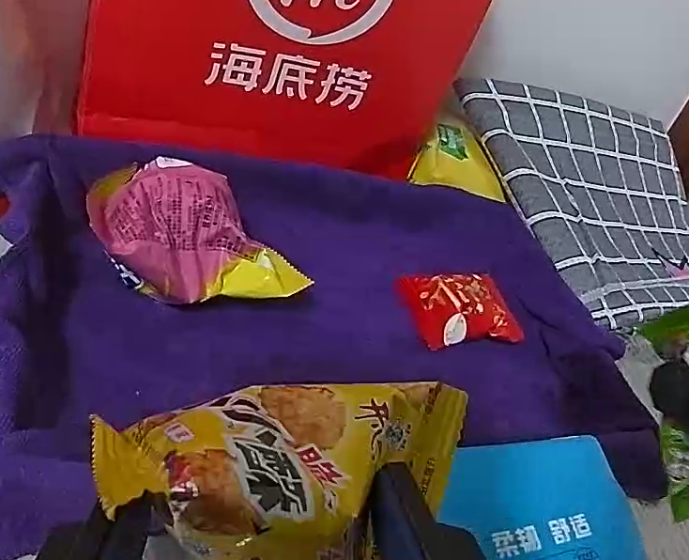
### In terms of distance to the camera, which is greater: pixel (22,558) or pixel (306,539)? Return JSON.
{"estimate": "pixel (22,558)"}

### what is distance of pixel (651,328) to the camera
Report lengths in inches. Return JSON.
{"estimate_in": 7.6}

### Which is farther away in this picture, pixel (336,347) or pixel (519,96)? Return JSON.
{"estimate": "pixel (519,96)"}

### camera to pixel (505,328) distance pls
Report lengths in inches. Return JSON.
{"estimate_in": 13.0}

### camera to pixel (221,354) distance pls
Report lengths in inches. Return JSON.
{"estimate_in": 10.2}

